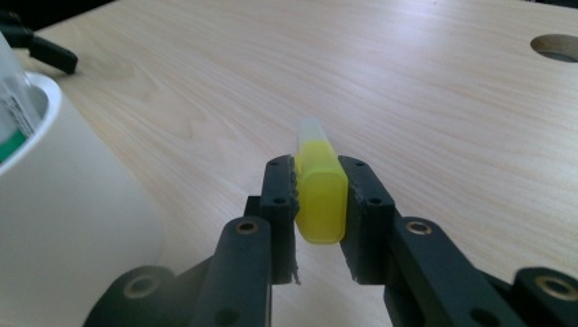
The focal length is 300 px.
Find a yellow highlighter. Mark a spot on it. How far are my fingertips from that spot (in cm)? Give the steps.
Where the fingertips would meet: at (311, 180), depth ~ 11.2 cm
Yellow highlighter: at (318, 184), depth ~ 8.8 cm
Forward = object depth - fingertip depth = 8.8 - 11.2 = -2.4 cm
Right of the fingertips ~ 0.0 cm
Down from the fingertips ~ 0.0 cm
Straight-line distance = sqrt(forward**2 + right**2 + down**2) = sqrt((-2.4)**2 + 0.0**2 + 0.0**2) = 2.4 cm
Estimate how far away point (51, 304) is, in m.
0.12
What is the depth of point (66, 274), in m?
0.12
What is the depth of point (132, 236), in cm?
14.7
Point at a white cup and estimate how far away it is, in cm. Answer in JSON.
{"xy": [62, 225], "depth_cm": 10.9}
